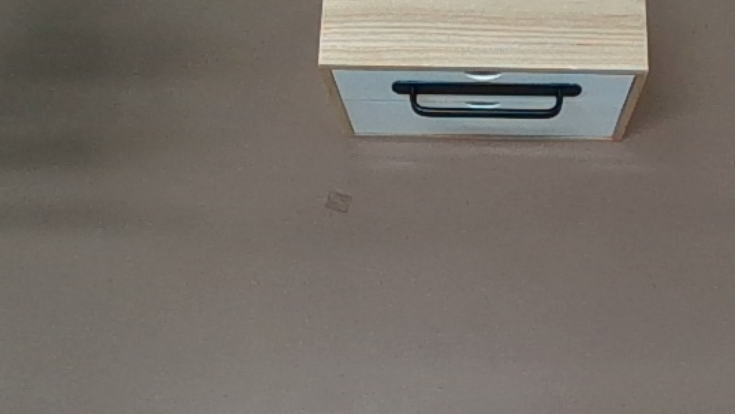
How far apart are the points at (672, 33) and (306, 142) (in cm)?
50.4
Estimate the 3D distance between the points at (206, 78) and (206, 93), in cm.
2.2
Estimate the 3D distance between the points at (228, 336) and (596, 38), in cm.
54.9
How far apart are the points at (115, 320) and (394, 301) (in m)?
0.332
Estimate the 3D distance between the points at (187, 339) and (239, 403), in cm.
10.0
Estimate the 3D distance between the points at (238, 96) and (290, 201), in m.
0.163
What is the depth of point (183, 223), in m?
1.104
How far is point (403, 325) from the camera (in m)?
1.062
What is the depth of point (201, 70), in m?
1.172
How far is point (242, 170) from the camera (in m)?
1.126
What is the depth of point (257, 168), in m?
1.127
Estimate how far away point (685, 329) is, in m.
1.060
